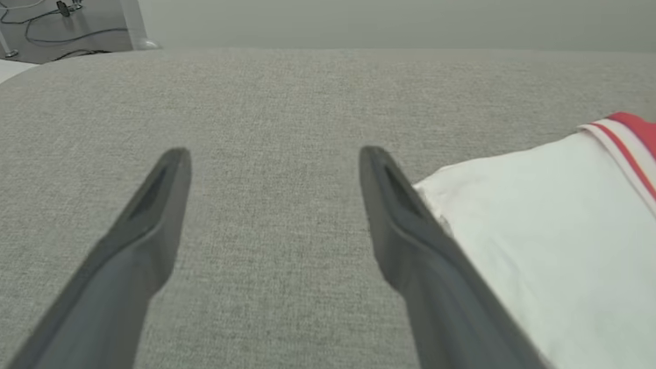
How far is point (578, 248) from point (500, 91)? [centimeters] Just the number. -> 12.9
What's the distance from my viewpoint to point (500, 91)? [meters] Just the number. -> 0.296
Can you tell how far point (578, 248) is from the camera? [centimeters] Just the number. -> 20.2
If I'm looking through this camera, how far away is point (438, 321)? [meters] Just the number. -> 0.075
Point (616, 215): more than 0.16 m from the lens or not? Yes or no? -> yes
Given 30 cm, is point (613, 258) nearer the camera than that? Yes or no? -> yes
